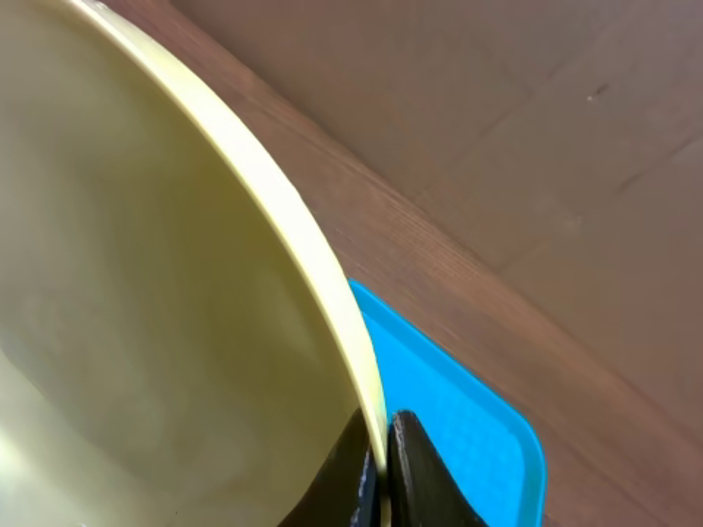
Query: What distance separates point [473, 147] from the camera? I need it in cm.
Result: 51.6
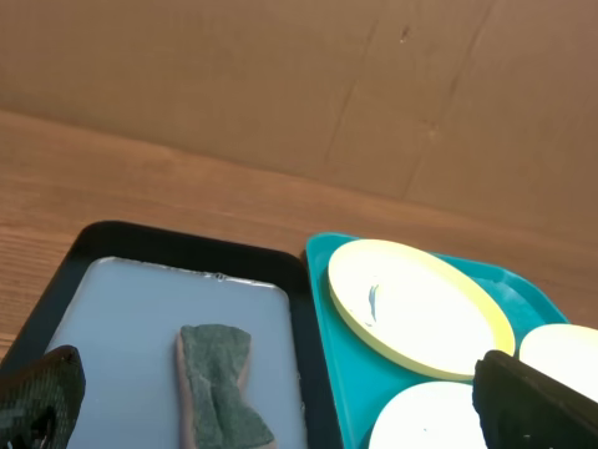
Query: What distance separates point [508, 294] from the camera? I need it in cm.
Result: 50.2
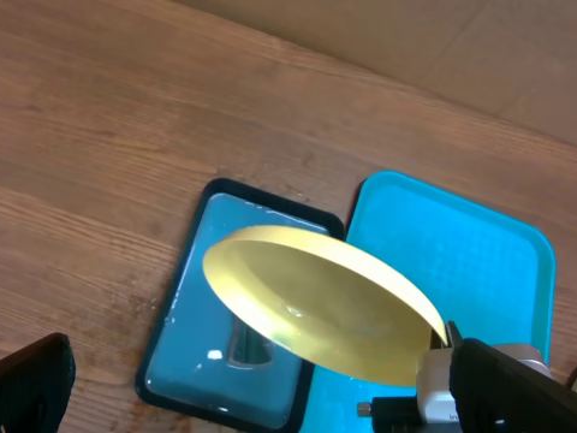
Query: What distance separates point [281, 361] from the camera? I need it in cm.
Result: 46.7
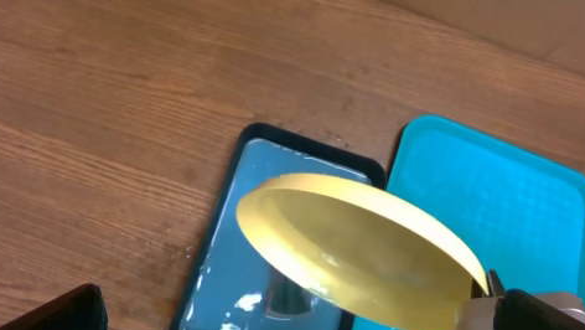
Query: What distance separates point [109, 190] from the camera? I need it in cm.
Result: 48.3
